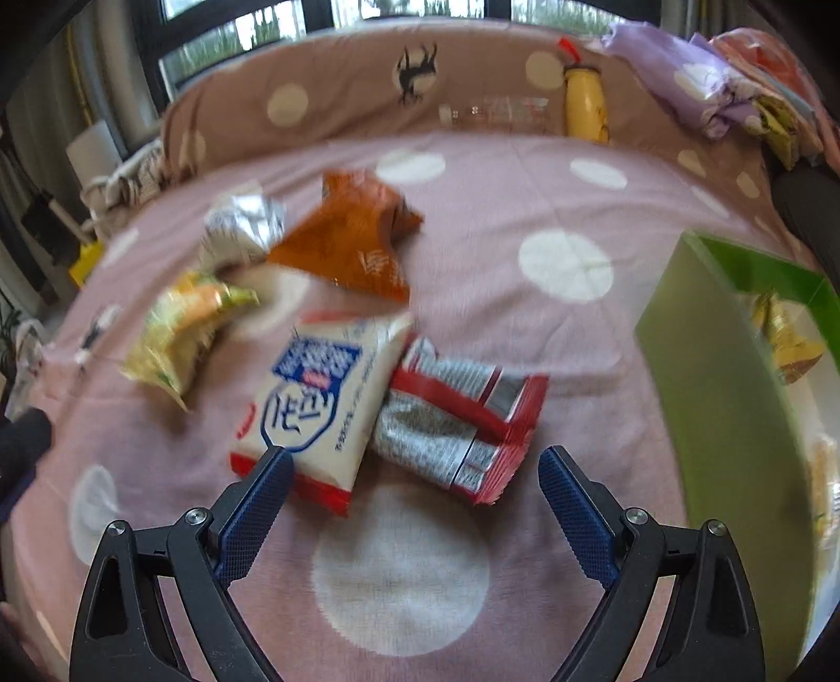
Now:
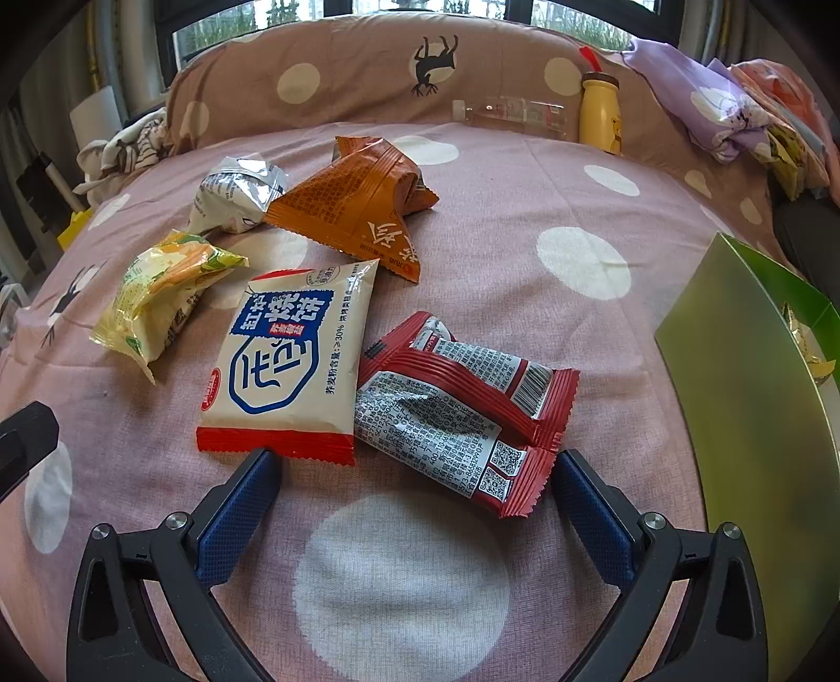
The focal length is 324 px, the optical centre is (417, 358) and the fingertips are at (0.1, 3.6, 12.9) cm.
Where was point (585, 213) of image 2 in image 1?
[568, 214]
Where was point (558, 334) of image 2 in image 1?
[537, 340]
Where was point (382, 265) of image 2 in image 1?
[374, 292]
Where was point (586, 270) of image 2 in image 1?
[566, 273]
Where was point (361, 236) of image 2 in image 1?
[353, 267]
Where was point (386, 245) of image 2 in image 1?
[376, 274]
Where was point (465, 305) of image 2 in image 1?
[449, 321]
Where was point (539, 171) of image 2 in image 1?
[523, 175]
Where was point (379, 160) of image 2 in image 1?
[363, 198]
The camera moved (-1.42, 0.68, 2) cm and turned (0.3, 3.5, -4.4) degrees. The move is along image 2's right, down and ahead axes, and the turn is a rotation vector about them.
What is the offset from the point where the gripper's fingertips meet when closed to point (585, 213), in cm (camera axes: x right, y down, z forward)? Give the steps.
In image 1: (568, 214)
Lens distortion: too large to triangulate
Depth by eye ≈ 20.8 cm
Right of the camera ≈ 13.0 cm
Down from the camera ≈ -11.2 cm
From the fingertips = (right, down, depth) - fingertips = (13.0, -11.2, 20.8) - (0.1, 3.6, 12.9) = (12.9, -14.8, 7.9) cm
Between the fingers? no
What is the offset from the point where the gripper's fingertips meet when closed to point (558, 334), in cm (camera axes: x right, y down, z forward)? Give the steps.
In image 1: (537, 340)
Lens distortion: too large to triangulate
Depth by eye ≈ 13.9 cm
Right of the camera ≈ 6.5 cm
Down from the camera ≈ -1.1 cm
From the fingertips = (right, down, depth) - fingertips = (6.5, -1.1, 13.9) - (0.1, 3.6, 12.9) = (6.4, -4.7, 1.0) cm
Between the fingers? no
